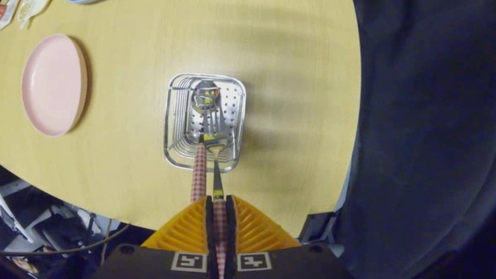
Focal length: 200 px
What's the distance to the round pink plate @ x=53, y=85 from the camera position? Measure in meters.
Around 0.241 meters.
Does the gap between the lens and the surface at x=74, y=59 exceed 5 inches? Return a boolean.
True
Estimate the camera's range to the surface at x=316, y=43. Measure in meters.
Approximately 0.277 meters.
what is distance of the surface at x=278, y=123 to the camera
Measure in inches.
Approximately 12.1 inches.
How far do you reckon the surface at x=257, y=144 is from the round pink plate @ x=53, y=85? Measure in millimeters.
Around 405 millimeters.
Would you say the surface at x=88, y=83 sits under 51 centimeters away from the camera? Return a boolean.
True
